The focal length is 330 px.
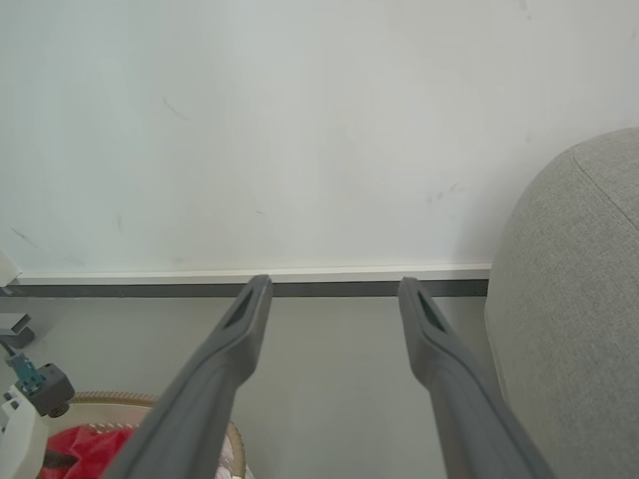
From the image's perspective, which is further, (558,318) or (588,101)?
(588,101)

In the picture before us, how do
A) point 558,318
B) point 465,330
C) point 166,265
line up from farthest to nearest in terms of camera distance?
point 166,265 → point 465,330 → point 558,318

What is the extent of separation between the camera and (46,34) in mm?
448

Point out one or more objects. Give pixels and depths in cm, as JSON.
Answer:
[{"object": "baseboard", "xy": [114, 279], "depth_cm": 71.8}, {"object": "seat", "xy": [633, 299], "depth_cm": 15.8}]

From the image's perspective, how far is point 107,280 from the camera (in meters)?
0.723

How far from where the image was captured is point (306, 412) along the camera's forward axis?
45.6 centimetres

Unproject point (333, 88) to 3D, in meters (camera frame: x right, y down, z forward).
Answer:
(0.018, -0.188, 0.418)

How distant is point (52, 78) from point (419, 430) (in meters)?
0.708

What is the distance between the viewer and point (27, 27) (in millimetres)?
447

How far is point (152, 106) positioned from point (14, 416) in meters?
0.399

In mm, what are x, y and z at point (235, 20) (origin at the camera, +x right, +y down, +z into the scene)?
(-97, -254, 397)

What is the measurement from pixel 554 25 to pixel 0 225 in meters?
1.008

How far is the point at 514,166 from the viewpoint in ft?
1.399

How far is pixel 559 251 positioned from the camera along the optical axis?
22.3 cm

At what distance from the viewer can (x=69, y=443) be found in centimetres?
36.0

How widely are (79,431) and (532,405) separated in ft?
1.557

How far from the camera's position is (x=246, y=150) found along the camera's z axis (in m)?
0.491

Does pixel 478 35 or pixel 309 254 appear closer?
pixel 478 35
